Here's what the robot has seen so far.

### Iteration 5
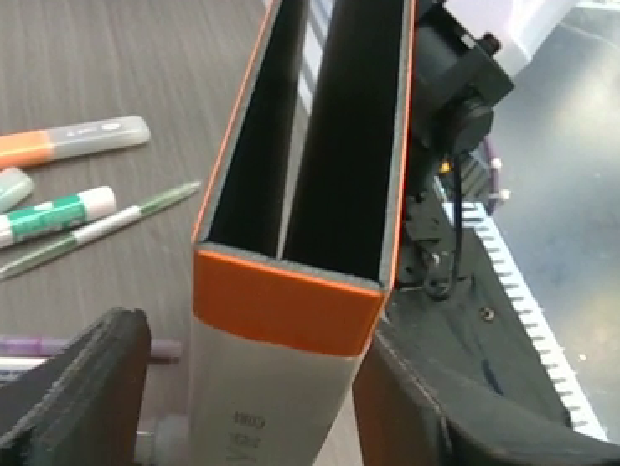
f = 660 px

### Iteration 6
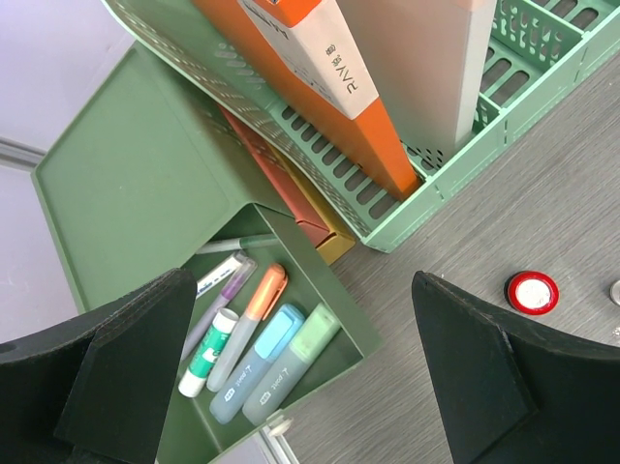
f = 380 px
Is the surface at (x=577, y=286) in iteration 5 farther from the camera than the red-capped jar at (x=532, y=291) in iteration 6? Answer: Yes
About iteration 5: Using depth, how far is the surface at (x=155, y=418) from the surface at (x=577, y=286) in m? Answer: Approximately 0.352 meters
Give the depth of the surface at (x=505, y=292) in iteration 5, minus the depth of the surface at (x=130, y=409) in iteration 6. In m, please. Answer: 0.409 meters
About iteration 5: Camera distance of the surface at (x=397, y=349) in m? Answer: Approximately 0.117 meters
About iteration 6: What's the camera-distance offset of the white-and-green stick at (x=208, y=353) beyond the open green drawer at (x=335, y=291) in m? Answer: Approximately 0.052 meters
